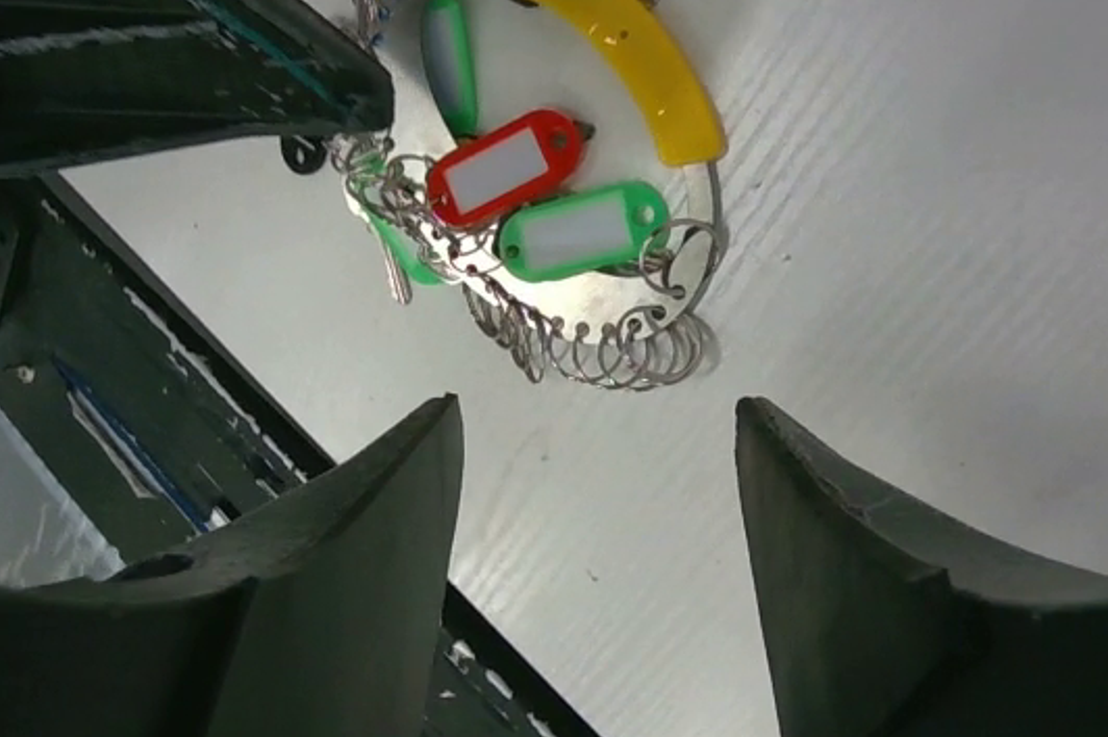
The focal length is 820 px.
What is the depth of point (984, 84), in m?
0.18
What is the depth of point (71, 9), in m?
0.13
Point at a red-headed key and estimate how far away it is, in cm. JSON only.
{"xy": [513, 167], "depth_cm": 23.4}
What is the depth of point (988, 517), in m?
0.20
